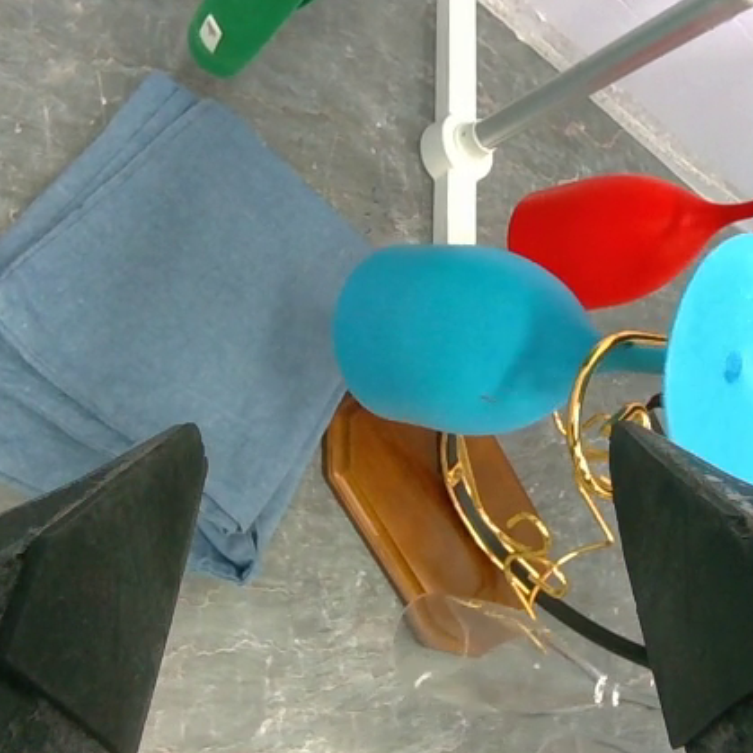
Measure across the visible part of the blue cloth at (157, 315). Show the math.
Real size ≈ 20.3 cm
Edges: (2, 238), (335, 404)
Size in pixels = √((335 - 2)² + (404 - 238)²) = 372 px
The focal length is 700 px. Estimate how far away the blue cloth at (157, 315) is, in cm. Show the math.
Distance = focal length × real size / size in pixels = 700 × 20.3 / 372 = 38.2 cm
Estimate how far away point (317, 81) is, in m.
0.513
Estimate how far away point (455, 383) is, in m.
0.273
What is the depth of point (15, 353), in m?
0.340
